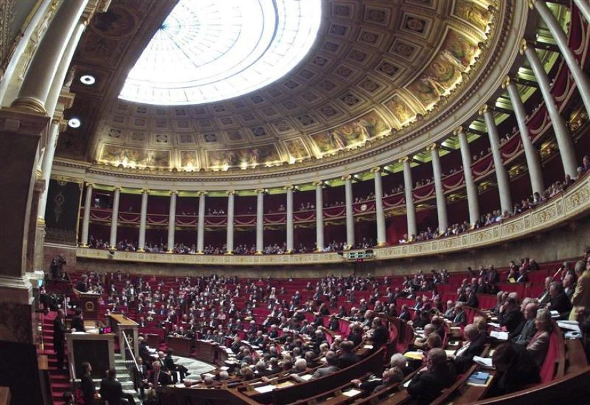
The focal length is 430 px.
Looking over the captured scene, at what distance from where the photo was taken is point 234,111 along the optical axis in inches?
1303

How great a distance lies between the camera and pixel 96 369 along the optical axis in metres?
11.6

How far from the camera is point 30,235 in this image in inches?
342

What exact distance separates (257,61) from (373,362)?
24.6m

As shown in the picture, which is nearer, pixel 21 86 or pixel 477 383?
pixel 477 383

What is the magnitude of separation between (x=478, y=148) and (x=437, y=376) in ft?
82.7

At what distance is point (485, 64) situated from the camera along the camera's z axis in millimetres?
19859

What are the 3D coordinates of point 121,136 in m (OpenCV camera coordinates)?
(-14.09, -5.35, 35.16)

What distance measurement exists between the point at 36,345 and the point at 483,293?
1190cm

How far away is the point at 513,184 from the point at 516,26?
9.80 meters

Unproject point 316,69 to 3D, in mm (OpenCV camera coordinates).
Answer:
(1412, -8581, 27812)

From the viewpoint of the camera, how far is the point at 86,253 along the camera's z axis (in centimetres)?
3272

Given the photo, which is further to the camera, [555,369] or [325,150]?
[325,150]

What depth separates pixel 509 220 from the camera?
17156mm

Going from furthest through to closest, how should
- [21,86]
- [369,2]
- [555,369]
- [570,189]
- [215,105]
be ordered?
[215,105]
[369,2]
[570,189]
[21,86]
[555,369]

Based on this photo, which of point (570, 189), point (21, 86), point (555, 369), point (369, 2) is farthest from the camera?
point (369, 2)

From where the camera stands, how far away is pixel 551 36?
17312mm

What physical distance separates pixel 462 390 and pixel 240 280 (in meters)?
29.9

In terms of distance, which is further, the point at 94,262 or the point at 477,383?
the point at 94,262

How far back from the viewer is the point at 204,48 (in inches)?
1149

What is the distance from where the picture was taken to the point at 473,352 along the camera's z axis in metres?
5.58

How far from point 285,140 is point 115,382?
2761 cm

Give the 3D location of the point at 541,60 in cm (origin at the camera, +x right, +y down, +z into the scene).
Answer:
(1121, -646, 1964)
